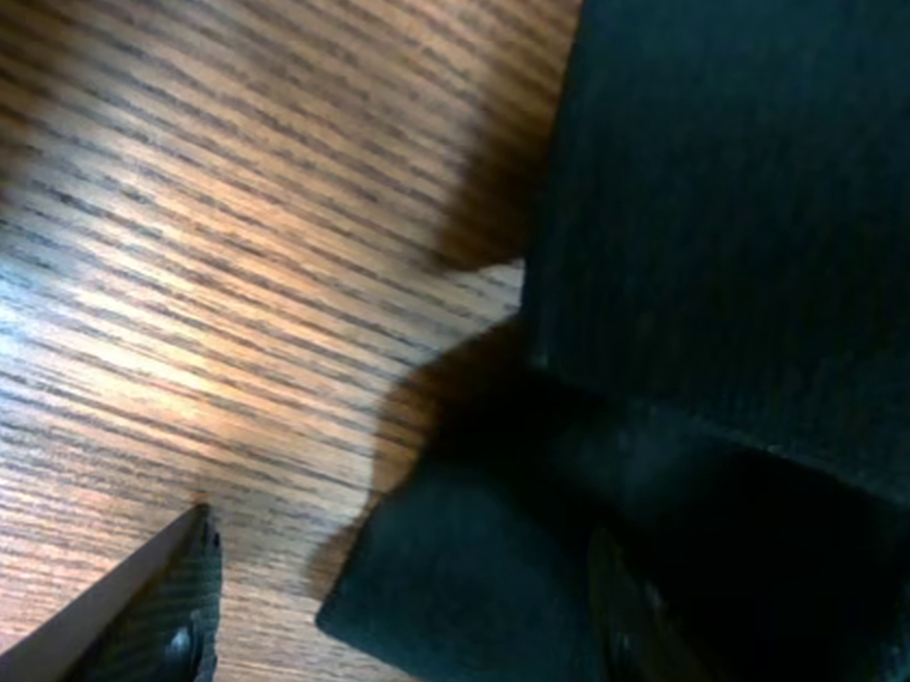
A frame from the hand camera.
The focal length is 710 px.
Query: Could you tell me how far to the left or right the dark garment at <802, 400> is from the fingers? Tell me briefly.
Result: 4.6 cm right, roughly.
